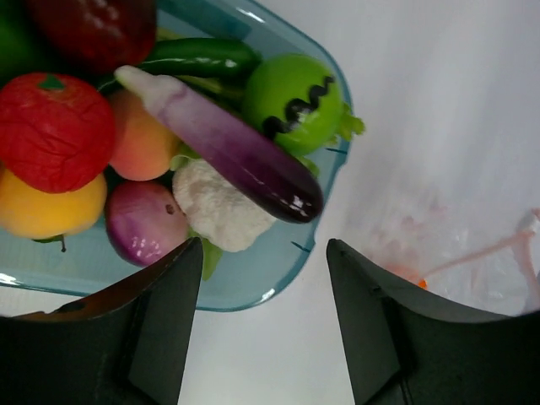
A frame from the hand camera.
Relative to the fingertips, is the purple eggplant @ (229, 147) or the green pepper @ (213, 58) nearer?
The purple eggplant.
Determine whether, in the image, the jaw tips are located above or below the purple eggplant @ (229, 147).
Below.
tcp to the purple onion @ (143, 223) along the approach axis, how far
77 millimeters.
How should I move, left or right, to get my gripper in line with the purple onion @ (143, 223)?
Left.
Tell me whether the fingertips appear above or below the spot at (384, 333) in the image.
Above.
